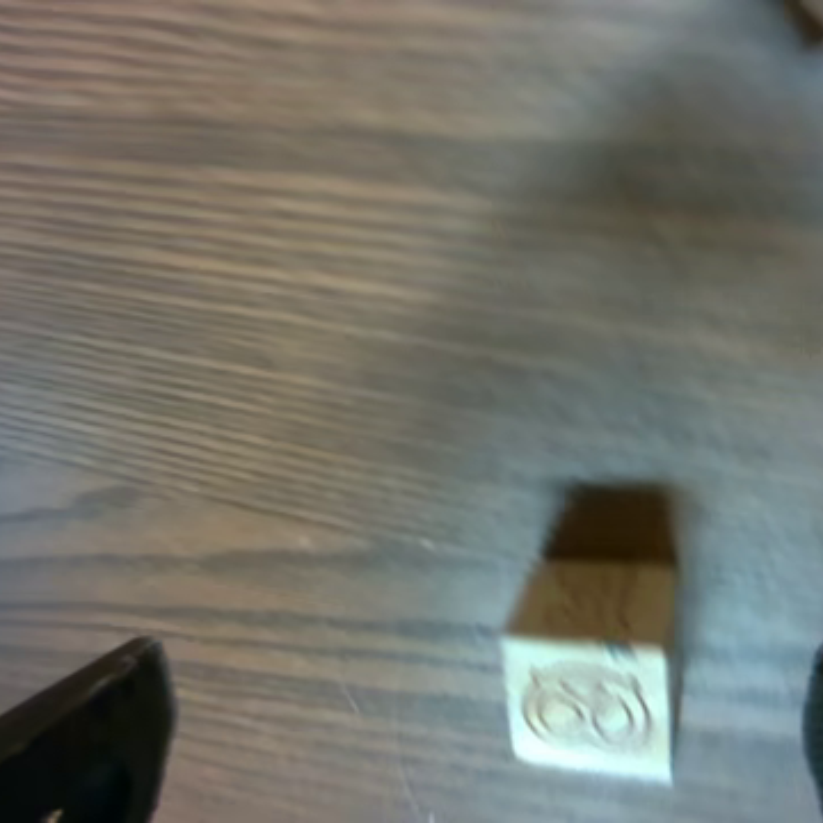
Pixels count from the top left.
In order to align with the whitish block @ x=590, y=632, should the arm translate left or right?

right

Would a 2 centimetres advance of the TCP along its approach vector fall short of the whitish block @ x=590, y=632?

Yes.

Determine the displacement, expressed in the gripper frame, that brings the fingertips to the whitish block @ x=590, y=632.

Right by 1.9 centimetres; down by 2.1 centimetres; forward by 3.3 centimetres.

